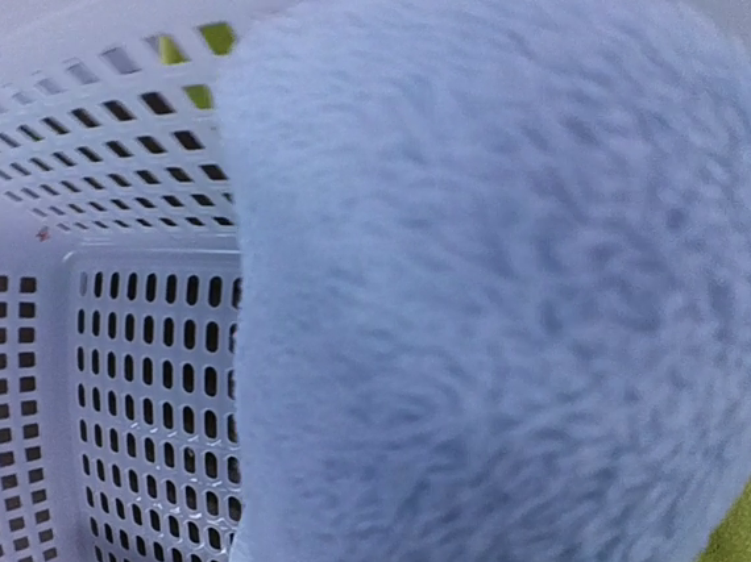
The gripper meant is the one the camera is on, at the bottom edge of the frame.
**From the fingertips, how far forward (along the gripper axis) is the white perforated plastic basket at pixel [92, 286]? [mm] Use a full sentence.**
The gripper's remaining advance to be level with the white perforated plastic basket at pixel [92, 286] is 87 mm.

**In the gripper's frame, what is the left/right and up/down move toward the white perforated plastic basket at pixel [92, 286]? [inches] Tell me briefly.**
It's 4.5 in left and 1.3 in up.

